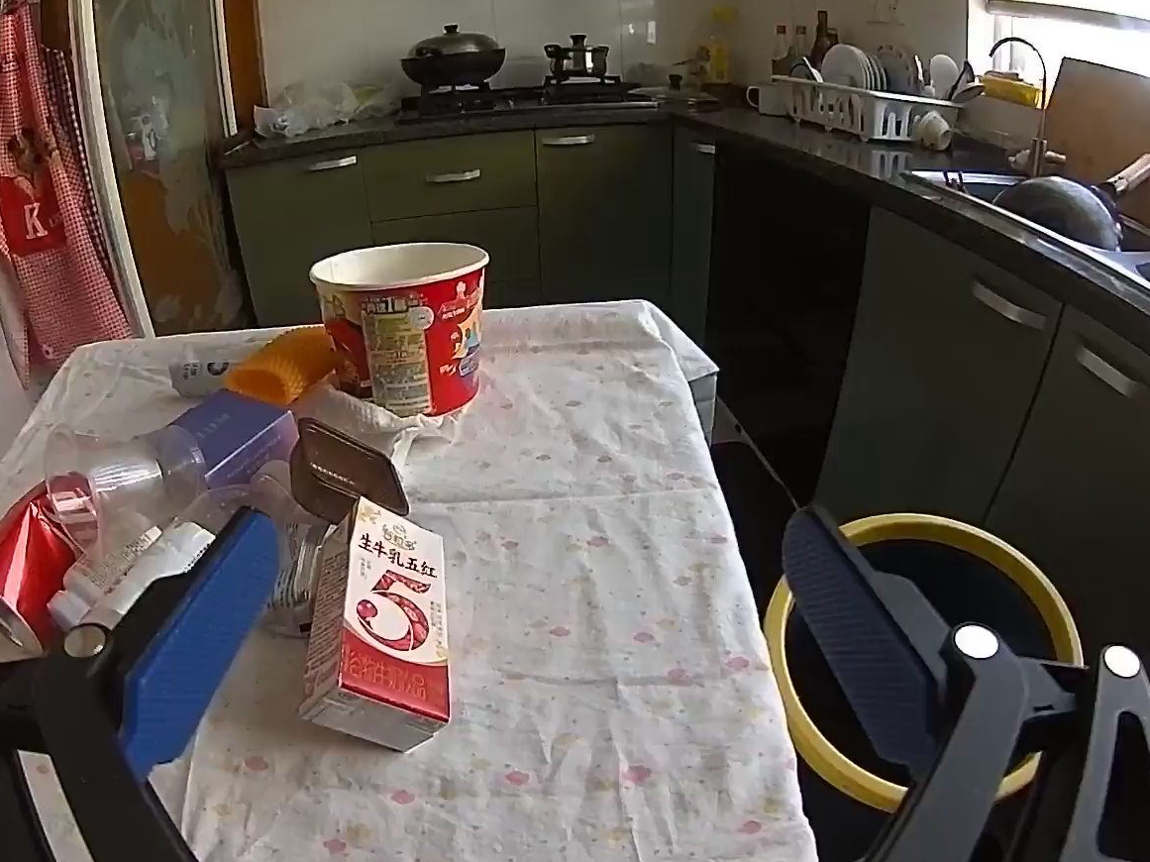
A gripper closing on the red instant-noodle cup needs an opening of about 0.109 m.
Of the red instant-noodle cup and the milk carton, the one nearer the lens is the milk carton.
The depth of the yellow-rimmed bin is 0.317 m.
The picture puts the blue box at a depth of 0.346 m.
